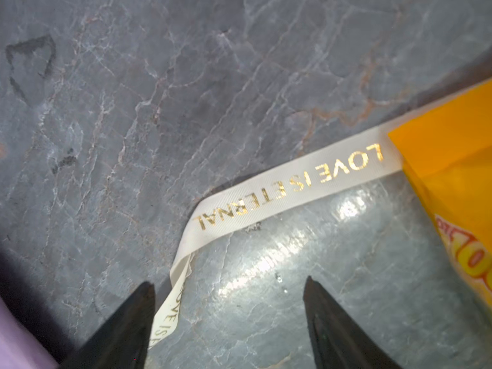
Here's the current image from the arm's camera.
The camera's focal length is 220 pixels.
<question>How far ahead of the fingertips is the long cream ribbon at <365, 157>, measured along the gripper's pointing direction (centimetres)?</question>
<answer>Around 4.5 centimetres forward.</answer>
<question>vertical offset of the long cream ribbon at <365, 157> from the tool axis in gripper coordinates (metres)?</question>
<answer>You'd move 0.040 metres up.</answer>
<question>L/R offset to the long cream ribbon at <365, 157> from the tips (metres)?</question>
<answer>0.074 metres to the right, more or less.</answer>
